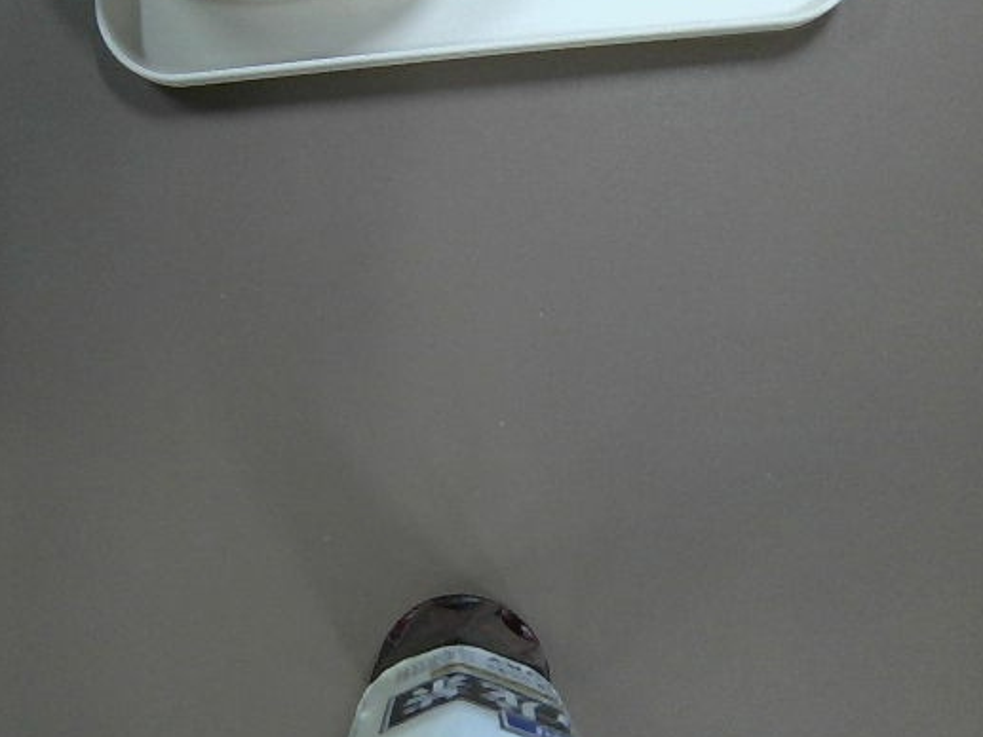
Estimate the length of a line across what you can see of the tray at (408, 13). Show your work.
True size ≈ 29.3 cm
Endpoints: (97, 13), (820, 13)
Size in the image = 820 - 97 = 723 px
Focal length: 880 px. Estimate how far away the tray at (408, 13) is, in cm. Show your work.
Depth = focal length × true size / size in the image = 880 × 29.3 / 723 = 35.7 cm
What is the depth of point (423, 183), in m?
0.359
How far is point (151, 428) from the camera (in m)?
0.357
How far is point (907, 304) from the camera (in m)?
0.343
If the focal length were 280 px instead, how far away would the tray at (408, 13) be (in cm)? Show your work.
Depth = focal length × true size / size in the image = 280 × 29.3 / 723 = 11.3 cm
